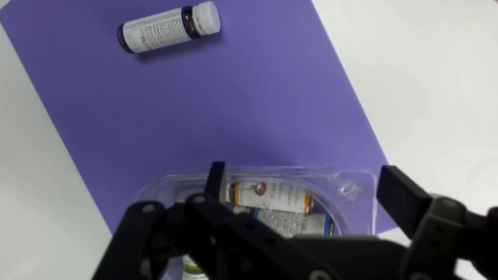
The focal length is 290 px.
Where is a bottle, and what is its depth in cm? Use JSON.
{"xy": [179, 25], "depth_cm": 21.1}
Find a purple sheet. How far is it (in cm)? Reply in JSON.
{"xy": [237, 97], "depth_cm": 23.6}
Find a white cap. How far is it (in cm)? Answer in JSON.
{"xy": [206, 18], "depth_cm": 20.8}
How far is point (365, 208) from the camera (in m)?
0.21
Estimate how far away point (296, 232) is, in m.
0.21
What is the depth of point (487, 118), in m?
0.20
